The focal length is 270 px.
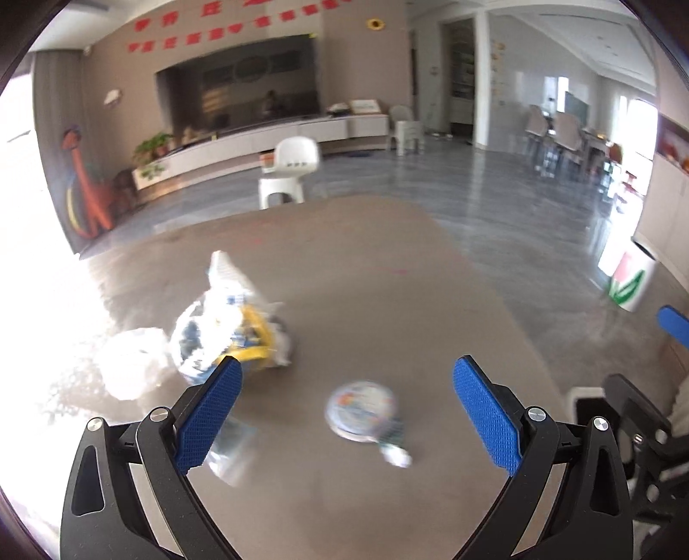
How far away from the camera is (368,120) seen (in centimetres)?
227.9

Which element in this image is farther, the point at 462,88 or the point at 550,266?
the point at 462,88

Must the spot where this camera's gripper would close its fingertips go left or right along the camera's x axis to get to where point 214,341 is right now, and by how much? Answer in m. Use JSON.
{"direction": "left", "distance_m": 0.104}

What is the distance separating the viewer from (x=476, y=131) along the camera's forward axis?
9.569 feet

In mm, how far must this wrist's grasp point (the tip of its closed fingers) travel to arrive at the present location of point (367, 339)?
143

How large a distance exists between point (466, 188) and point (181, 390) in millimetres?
2033

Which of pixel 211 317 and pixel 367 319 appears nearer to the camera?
pixel 211 317

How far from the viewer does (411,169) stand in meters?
2.09

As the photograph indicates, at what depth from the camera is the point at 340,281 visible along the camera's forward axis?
0.35 meters

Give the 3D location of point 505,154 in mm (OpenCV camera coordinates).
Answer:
(2326, -1962, 2969)

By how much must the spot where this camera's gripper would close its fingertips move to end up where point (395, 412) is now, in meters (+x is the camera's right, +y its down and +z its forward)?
(0.040, 0.065, 0.065)

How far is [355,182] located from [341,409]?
6.159 ft

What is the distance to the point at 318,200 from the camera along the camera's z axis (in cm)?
56.7

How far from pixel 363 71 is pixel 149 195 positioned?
8.662 feet

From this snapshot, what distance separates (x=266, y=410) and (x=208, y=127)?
276.7 cm

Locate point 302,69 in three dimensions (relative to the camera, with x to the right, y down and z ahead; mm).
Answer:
(-415, -2103, 1868)

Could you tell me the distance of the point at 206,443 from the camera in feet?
0.22

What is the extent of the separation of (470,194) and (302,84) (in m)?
1.87

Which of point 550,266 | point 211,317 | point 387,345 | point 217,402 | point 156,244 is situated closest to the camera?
point 217,402

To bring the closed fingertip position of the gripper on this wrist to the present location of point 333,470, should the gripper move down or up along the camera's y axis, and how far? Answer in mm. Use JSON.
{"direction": "down", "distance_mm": 106}

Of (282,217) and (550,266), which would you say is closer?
(282,217)

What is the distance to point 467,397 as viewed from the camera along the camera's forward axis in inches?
3.59

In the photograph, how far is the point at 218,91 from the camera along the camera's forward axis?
1793mm

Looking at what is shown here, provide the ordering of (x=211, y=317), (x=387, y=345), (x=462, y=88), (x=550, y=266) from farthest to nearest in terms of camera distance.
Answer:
(x=462, y=88) → (x=550, y=266) → (x=387, y=345) → (x=211, y=317)

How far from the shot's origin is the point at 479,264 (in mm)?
1029

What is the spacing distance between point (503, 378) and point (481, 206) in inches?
62.60

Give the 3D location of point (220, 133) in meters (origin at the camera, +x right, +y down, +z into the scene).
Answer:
(-1.228, -1.533, 2.071)
